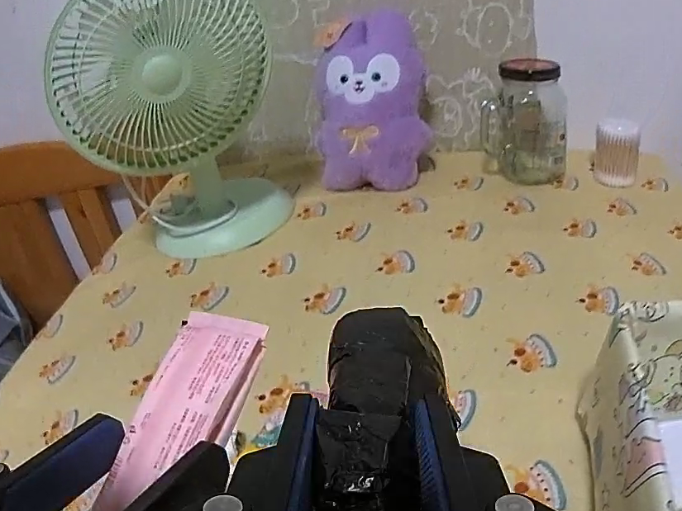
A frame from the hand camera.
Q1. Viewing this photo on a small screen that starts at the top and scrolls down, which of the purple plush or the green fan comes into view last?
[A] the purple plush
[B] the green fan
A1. A

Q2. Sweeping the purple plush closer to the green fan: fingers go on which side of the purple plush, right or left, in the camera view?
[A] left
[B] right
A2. B

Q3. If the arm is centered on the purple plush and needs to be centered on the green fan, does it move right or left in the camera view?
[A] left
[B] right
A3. A

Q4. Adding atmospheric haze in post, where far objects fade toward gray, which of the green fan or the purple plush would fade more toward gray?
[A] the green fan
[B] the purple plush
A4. B

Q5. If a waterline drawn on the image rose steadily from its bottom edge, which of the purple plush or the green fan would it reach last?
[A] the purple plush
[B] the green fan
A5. B

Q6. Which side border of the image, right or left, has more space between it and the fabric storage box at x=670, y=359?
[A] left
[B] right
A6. A

